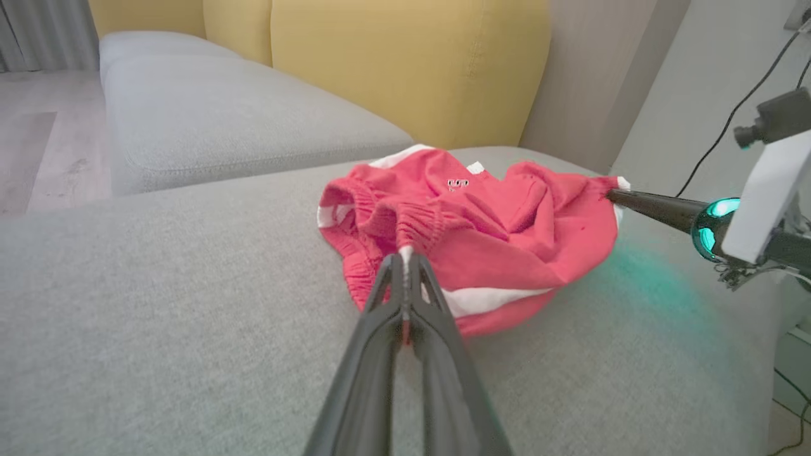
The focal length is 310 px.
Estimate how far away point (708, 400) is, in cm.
19.9
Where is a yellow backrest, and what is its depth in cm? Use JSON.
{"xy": [434, 61], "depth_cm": 68.4}
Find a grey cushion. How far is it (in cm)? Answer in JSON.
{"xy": [178, 311], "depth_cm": 17.5}
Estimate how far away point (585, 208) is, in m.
0.280
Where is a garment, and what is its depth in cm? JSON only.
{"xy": [550, 206], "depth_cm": 26.1}
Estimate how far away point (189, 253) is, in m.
0.217
